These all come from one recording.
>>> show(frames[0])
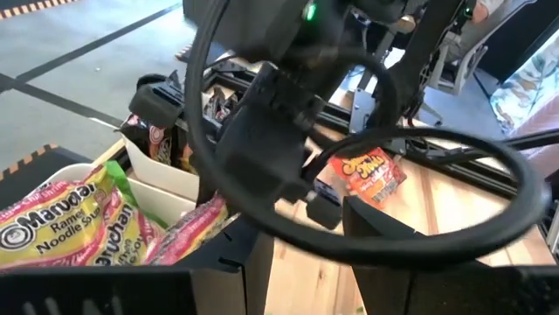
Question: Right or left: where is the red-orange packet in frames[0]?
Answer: right

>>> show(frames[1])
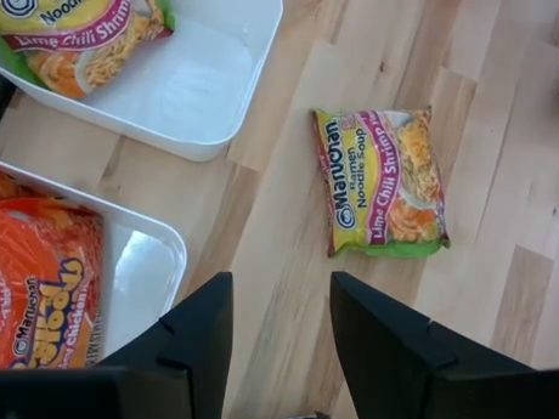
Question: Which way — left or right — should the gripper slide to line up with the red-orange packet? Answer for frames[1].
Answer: left

